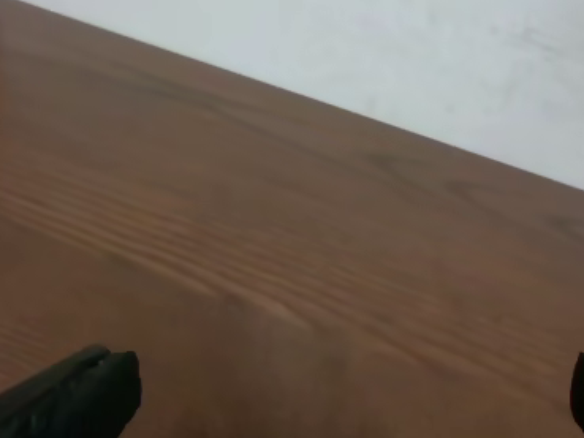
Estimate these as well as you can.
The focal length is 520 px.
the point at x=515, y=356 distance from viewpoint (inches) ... 13.4
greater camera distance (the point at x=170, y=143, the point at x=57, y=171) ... point at x=170, y=143
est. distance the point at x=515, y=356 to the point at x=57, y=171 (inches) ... 14.0
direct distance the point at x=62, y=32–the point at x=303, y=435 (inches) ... 21.5
